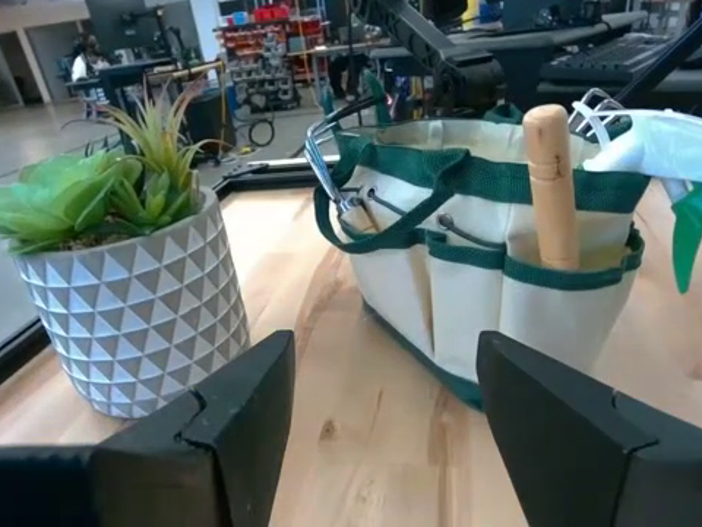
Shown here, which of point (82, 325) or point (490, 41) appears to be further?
point (490, 41)

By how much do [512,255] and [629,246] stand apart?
0.061m

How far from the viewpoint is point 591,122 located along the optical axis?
24.0 centimetres

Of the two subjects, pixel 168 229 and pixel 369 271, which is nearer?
pixel 168 229

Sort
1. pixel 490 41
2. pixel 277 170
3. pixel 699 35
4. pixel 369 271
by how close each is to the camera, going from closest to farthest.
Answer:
pixel 369 271 → pixel 699 35 → pixel 277 170 → pixel 490 41

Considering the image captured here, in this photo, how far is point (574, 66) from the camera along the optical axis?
34.13 inches

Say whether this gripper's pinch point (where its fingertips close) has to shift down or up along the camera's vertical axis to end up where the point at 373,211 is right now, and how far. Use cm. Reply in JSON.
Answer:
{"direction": "up", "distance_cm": 5.3}

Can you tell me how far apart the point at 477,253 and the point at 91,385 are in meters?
0.256

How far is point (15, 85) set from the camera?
4.995 metres

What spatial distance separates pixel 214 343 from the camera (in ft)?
1.040

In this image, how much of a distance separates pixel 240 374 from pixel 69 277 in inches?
9.06

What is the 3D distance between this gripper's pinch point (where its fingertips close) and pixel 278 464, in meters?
0.035

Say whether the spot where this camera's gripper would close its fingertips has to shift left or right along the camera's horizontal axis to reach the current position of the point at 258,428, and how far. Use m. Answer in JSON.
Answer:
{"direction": "left", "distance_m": 0.023}

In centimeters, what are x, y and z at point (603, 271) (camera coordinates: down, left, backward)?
(0.4, -11.4, -21.5)

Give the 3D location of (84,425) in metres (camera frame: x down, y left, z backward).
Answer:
(0.109, 0.180, -0.312)

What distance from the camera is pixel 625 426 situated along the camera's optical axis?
6.4 cm

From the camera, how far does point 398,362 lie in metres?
0.335

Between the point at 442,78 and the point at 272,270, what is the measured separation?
0.353 metres

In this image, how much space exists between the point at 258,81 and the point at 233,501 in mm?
5468

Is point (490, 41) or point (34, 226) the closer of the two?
point (34, 226)

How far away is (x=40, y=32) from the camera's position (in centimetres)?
488.8

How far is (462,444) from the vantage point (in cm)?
26.4

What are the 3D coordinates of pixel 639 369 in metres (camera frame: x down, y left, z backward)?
(0.067, -0.183, -0.299)

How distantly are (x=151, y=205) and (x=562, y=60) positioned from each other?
34.79 inches

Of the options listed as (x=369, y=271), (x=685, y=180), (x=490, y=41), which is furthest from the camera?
(x=490, y=41)

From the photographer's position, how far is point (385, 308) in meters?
0.334

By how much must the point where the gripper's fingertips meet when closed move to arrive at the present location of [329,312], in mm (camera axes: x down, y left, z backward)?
(22, 27, -294)
